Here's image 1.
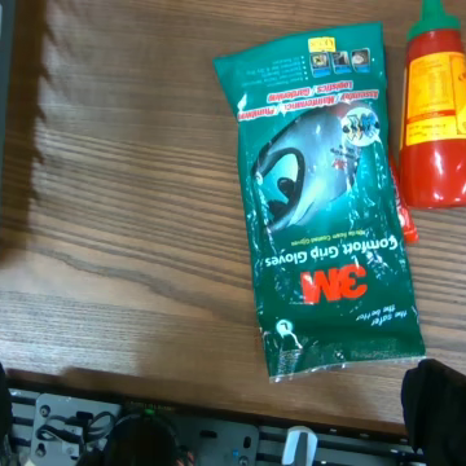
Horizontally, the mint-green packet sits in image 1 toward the right.
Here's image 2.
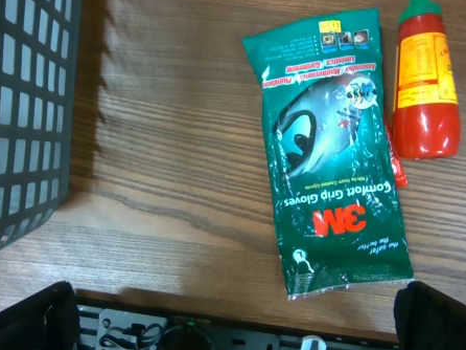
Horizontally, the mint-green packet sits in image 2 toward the right.
